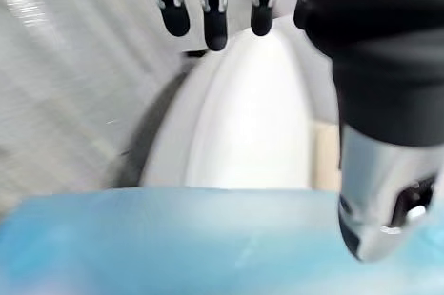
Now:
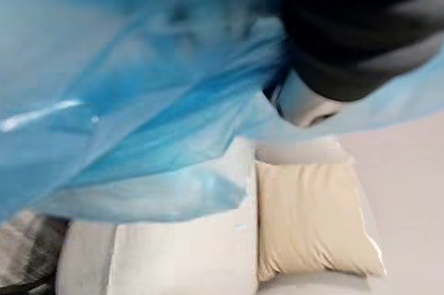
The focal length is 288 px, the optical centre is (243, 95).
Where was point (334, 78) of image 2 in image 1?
on the gripper
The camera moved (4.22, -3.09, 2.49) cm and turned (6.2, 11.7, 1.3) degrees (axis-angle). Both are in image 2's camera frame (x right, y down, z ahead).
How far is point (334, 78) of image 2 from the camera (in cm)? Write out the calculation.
In image 1: it moves with the camera, so can't triangulate
Depth by eye ≈ 5.9 cm
